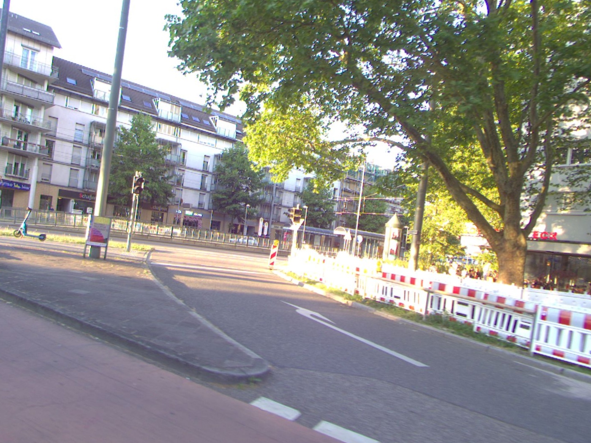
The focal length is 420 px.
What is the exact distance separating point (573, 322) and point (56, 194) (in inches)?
2093

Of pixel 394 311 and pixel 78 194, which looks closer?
pixel 394 311

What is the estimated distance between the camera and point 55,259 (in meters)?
10.3

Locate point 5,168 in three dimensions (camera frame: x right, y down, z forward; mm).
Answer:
(-31504, -5551, 42655)

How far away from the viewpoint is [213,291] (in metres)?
10.4

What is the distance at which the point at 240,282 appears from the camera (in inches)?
528

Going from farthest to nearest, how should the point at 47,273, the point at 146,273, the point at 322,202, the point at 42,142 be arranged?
the point at 322,202
the point at 42,142
the point at 146,273
the point at 47,273

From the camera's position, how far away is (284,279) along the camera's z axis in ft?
56.6

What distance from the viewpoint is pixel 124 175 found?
154 feet

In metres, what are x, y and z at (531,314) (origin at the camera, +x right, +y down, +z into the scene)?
(4.74, 1.84, 8.92)

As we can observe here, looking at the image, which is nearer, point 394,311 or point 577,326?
point 577,326

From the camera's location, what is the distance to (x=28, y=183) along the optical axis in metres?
45.7

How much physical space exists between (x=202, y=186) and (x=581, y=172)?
48.9 metres

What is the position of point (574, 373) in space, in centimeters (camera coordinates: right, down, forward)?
(468, 249, 747)

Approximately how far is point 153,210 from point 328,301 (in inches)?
1938

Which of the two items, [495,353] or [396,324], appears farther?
[396,324]

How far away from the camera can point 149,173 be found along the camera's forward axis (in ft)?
175

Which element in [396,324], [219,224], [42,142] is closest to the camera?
[396,324]

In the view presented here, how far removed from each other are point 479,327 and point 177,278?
7.80m

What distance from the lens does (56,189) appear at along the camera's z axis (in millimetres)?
48442

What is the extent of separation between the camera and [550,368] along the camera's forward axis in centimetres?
778

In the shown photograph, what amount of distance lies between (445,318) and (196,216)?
5378cm

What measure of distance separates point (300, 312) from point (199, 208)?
5468 centimetres
